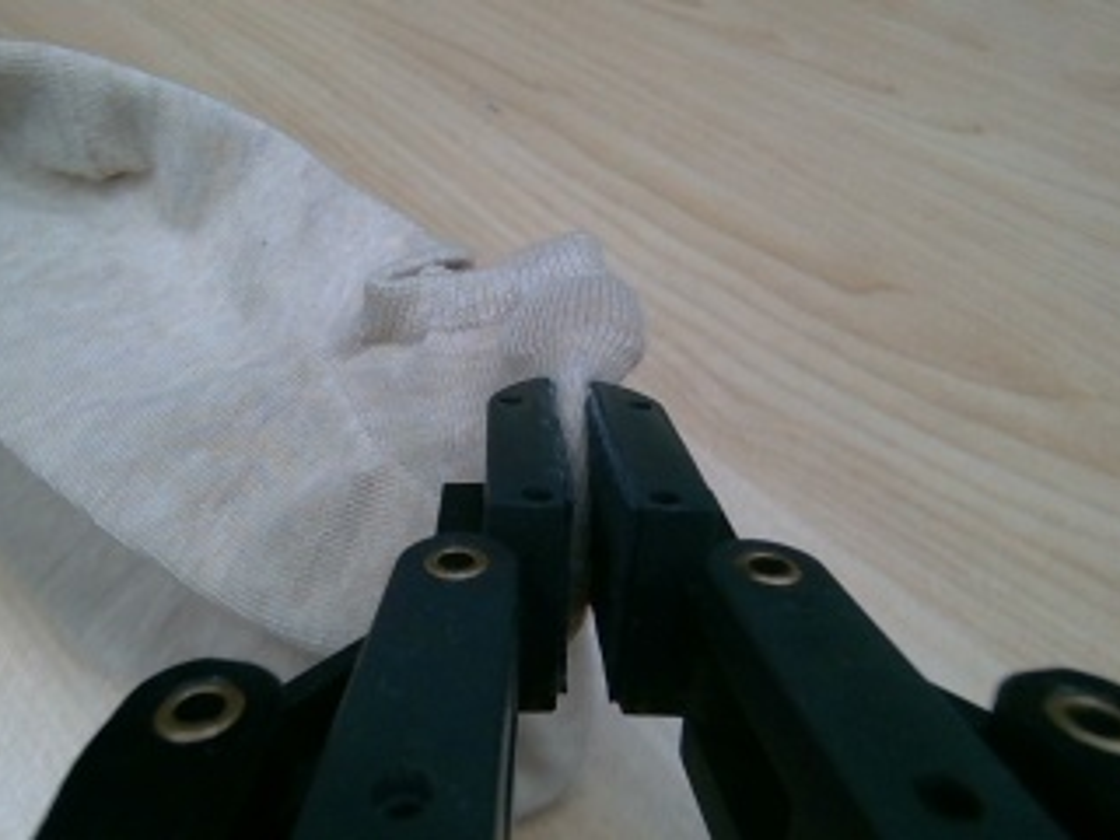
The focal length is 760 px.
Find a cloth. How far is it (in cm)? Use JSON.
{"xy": [211, 355], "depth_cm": 12.7}
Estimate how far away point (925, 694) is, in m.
0.054
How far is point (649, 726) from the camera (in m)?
0.139
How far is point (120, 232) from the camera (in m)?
0.152
